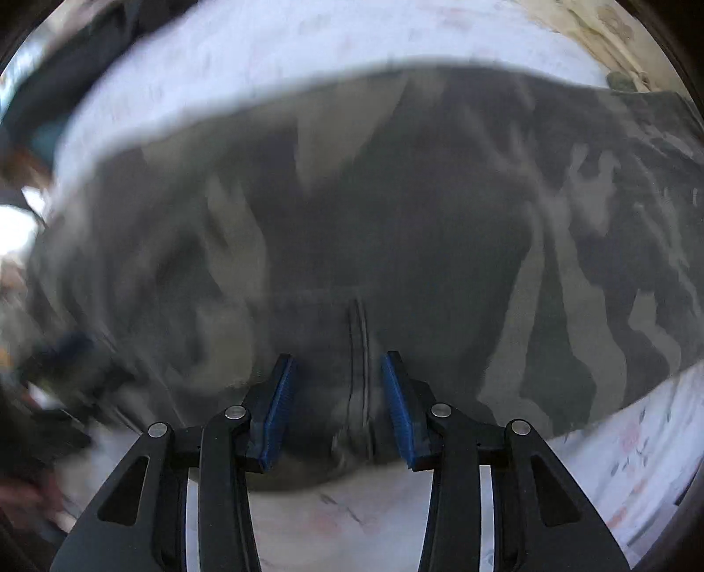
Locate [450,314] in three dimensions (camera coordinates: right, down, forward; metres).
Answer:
(0.050, 0.011, 0.117)

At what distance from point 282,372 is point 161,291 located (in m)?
0.099

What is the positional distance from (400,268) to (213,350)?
0.343 feet

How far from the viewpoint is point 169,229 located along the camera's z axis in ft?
0.473

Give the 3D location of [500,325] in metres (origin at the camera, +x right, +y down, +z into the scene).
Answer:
(0.075, 0.016, 0.112)

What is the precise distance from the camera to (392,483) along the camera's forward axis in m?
0.109

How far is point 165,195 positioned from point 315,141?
106 millimetres

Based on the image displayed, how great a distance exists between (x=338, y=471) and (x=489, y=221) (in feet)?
0.482

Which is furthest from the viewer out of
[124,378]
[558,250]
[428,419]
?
[124,378]

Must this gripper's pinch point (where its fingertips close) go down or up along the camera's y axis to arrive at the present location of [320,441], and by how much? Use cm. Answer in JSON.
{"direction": "down", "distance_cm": 3.6}

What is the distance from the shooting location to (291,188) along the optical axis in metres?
0.139

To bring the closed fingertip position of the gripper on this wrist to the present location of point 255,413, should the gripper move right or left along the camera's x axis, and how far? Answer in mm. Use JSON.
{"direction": "left", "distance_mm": 29}

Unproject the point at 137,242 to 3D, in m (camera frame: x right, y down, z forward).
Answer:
(-0.139, -0.034, 0.146)

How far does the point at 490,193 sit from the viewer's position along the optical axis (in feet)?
0.404

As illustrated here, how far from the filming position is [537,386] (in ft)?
0.342

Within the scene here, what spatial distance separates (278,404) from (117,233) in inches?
7.07

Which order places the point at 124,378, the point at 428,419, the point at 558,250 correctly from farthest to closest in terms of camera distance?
the point at 124,378
the point at 558,250
the point at 428,419

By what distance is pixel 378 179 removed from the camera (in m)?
0.133

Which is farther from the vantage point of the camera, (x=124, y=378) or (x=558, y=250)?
(x=124, y=378)

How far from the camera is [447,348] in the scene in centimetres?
11.4

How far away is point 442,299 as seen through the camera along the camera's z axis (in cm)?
11.9

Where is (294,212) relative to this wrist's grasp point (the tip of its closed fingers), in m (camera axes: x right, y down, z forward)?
(-0.025, -0.078, 0.007)

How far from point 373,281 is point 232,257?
0.247 feet

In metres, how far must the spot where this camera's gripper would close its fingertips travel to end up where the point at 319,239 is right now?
0.064

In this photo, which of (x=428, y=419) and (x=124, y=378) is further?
(x=124, y=378)

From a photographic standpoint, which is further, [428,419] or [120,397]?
[120,397]

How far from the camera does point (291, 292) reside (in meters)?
0.129
